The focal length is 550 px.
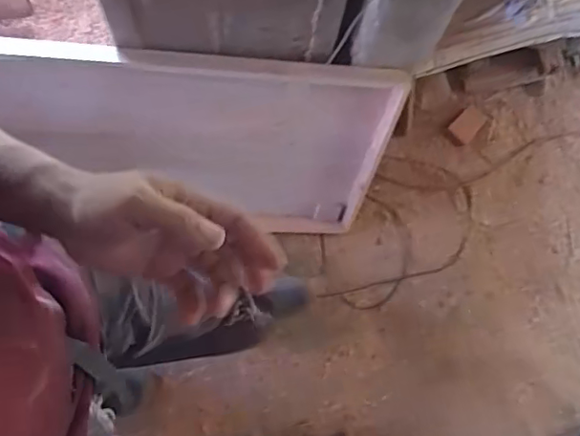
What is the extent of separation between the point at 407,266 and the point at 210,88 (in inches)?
30.90

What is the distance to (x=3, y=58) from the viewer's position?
99.7 centimetres

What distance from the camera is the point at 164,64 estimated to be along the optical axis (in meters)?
1.086

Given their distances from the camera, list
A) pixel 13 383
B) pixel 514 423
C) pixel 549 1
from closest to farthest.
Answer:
pixel 13 383
pixel 549 1
pixel 514 423

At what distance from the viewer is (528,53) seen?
5.662ft

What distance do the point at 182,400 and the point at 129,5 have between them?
0.919m

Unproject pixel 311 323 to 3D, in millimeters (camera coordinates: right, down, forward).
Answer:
(52, 273, 1449)

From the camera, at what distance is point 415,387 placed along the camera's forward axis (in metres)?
1.520

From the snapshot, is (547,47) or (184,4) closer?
(184,4)

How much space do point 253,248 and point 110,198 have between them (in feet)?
0.338

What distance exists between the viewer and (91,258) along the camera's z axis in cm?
37.7

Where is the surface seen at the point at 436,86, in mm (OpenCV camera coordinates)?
(456, -418, 1753)

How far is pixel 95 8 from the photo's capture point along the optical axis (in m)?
1.673

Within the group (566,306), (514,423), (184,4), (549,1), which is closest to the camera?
(184,4)

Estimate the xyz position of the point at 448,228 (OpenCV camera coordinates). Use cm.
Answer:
(46.0, 3.0, 165.1)

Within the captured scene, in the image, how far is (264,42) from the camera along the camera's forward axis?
1.123 m

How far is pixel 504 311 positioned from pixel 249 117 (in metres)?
0.945

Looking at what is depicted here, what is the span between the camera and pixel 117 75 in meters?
1.071

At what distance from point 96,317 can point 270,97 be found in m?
0.707

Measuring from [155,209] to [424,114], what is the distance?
1520 mm

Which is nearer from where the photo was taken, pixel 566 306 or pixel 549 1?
pixel 549 1

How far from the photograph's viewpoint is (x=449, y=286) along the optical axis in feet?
5.281

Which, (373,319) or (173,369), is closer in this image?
(173,369)
